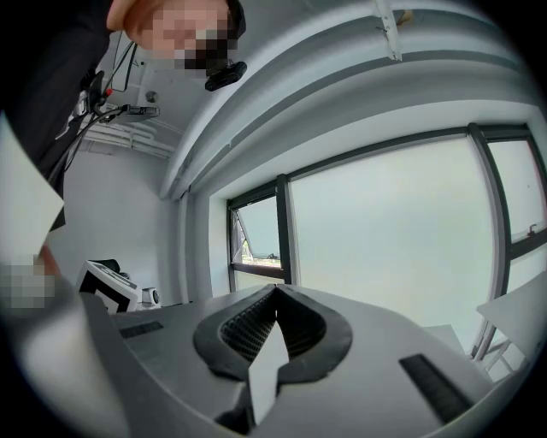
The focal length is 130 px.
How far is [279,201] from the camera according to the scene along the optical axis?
3.677 ft

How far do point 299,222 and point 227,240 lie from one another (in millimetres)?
995

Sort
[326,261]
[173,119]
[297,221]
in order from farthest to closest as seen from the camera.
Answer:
[173,119] > [297,221] > [326,261]

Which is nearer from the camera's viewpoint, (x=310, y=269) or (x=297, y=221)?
(x=310, y=269)

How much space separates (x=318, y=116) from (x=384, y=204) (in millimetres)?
698

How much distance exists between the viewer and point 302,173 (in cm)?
102.9

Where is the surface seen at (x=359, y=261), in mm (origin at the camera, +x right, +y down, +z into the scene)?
(573, 277, 768)

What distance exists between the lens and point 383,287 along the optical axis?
64.5 centimetres

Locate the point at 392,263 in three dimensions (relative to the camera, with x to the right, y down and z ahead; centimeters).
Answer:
(74.6, 26.9, 63.0)

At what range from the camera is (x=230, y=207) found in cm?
163.3

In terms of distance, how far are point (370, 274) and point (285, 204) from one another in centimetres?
83.0

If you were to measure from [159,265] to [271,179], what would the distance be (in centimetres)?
221.8

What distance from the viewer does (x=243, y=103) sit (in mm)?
613

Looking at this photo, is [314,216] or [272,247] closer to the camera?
[314,216]

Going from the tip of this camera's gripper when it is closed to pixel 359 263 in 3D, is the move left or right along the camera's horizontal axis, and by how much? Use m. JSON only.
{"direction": "right", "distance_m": 0.582}

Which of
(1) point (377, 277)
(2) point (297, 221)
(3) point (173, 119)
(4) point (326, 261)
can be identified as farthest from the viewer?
(3) point (173, 119)

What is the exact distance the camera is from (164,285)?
1.633m

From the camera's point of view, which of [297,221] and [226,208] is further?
[226,208]

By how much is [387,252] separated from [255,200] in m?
1.229

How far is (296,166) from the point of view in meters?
0.994

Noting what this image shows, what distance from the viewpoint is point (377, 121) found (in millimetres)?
487

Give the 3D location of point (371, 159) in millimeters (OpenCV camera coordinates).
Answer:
(681, -433, 741)

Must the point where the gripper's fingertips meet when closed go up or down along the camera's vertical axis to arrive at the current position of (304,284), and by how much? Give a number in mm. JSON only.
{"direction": "down", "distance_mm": 484}

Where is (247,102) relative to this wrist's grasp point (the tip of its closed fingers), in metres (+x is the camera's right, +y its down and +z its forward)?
(-0.157, -0.754, 0.492)

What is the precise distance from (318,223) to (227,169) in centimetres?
103.6

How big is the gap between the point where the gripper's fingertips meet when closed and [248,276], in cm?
149.1

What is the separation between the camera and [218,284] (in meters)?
1.402
